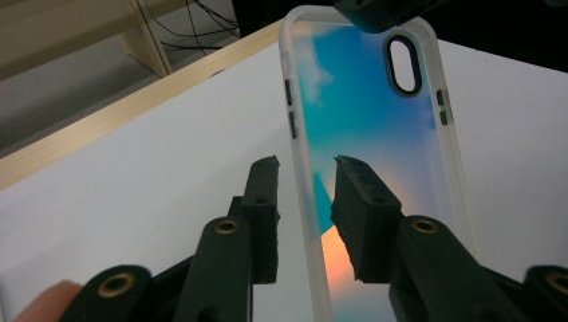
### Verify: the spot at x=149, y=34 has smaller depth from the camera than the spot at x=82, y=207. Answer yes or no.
No

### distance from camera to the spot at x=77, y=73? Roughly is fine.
1.95 m

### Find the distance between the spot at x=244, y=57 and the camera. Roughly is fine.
0.49 m

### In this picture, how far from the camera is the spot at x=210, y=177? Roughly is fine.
0.29 m

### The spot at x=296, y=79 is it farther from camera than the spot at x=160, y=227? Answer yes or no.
No

